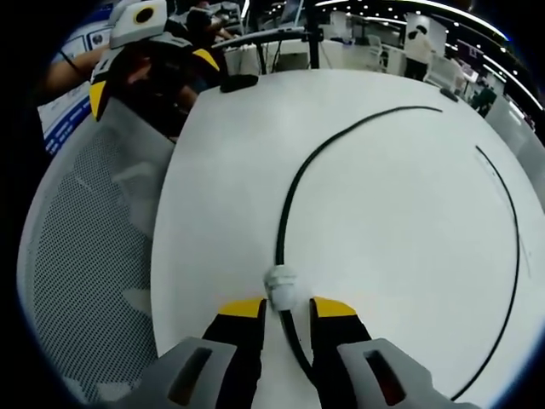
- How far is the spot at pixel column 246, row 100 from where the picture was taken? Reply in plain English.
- From where the picture was taken, the spot at pixel column 246, row 100 is about 12.7 in away.
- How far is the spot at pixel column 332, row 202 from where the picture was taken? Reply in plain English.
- From where the picture was taken, the spot at pixel column 332, row 202 is about 6.7 in away.
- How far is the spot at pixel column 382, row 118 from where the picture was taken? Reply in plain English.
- From where the picture was taken, the spot at pixel column 382, row 118 is about 9.8 in away.
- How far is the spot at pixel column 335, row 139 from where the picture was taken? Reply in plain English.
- From where the picture was taken, the spot at pixel column 335, row 139 is about 8.7 in away.
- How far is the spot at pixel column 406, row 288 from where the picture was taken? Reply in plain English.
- From where the picture was taken, the spot at pixel column 406, row 288 is about 4.6 in away.
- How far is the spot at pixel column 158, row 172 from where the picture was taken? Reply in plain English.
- From where the picture was taken, the spot at pixel column 158, row 172 is about 9.2 in away.
